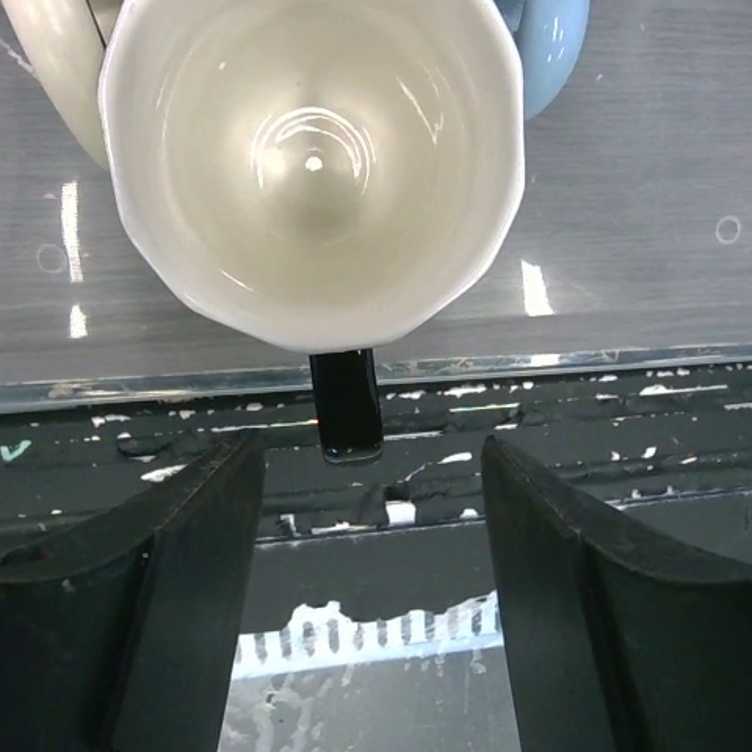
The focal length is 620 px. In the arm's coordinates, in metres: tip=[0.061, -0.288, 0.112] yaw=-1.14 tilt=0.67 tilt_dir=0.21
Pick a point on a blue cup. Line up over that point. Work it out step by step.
Blue cup: pixel (547, 27)
Where the gripper would land: (371, 448)
Error right in the image ≈ 0.047 m
Error up in the image ≈ 0.103 m
Image right, in the arm's axes = (cos(yaw), sin(yaw)) = (cos(-1.14), sin(-1.14)) = (0.418, -0.909)
Image up, in the arm's axes = (-sin(yaw), cos(yaw)) = (0.909, 0.418)
Move = error right * image right + error up * image up = 0.047 * (0.418, -0.909) + 0.103 * (0.909, 0.418) = (0.113, 0.000) m
Target = tip + move = (0.061, -0.288) + (0.113, 0.000) = (0.174, -0.288) m
Distance to move = sqrt(0.113^2 + 0.000^2) = 0.113 m
Lined up already (within 0.02 m)? 0.113 >= 0.02, so no
